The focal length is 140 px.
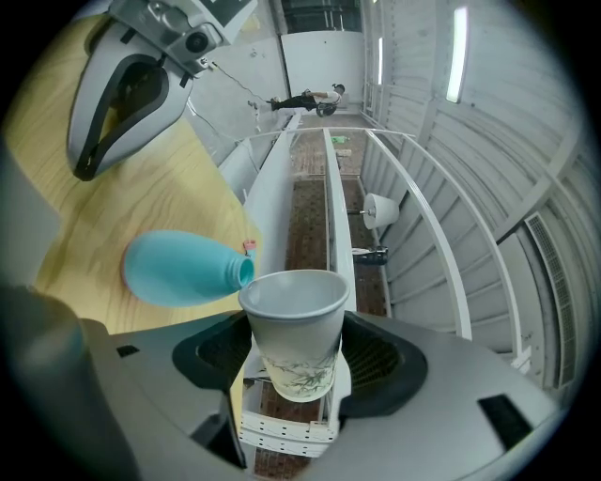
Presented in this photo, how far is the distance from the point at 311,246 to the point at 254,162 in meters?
1.156

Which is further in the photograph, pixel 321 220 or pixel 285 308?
pixel 321 220

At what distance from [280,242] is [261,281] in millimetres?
989

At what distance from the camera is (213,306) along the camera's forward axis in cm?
23.4

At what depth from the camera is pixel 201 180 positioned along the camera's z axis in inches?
8.21

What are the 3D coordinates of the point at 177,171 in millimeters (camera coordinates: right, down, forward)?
(-174, -101, 157)

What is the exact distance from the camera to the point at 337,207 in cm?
56.1

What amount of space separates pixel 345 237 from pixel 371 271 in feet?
2.482

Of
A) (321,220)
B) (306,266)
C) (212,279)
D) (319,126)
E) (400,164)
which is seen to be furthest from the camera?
(319,126)

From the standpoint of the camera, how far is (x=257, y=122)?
1.801 meters

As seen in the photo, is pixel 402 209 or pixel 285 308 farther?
pixel 402 209

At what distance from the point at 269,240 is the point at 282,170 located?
0.665 m

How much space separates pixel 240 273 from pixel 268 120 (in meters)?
3.140

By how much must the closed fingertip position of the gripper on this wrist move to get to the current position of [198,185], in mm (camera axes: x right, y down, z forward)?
(-160, -146, 96)

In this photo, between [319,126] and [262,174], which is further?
[319,126]

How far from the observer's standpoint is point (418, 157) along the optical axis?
0.920 meters

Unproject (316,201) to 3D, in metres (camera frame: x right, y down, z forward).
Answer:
(0.213, -0.437, 1.538)

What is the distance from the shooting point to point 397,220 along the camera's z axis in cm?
80.1

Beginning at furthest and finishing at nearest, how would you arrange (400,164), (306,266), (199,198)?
1. (306,266)
2. (400,164)
3. (199,198)

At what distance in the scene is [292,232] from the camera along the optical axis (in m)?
1.346

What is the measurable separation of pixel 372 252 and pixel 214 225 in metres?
0.546

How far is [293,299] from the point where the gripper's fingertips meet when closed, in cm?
0.8

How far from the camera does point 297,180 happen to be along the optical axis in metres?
1.729

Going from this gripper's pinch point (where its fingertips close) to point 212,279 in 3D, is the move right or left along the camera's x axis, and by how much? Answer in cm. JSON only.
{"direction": "left", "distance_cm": 5.2}

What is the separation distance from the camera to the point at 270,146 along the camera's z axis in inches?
94.98

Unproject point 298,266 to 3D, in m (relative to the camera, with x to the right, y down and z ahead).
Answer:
(0.004, 0.210, 1.156)

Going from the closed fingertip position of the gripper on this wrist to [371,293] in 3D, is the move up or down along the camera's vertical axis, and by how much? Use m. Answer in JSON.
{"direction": "down", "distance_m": 0.341}
